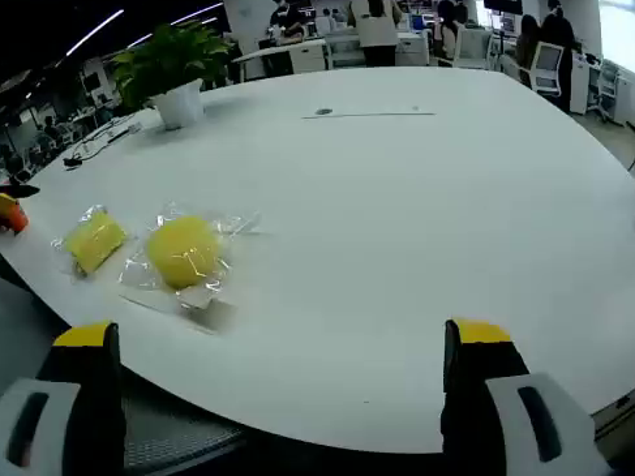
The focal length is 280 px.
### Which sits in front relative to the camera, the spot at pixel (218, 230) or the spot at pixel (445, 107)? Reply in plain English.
The spot at pixel (218, 230), I think.

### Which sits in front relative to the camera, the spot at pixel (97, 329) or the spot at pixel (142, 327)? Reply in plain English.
The spot at pixel (97, 329), I think.

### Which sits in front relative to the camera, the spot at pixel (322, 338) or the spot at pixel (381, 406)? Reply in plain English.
The spot at pixel (381, 406), I think.

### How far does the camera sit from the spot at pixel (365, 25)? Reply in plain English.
It's 195.8cm away.

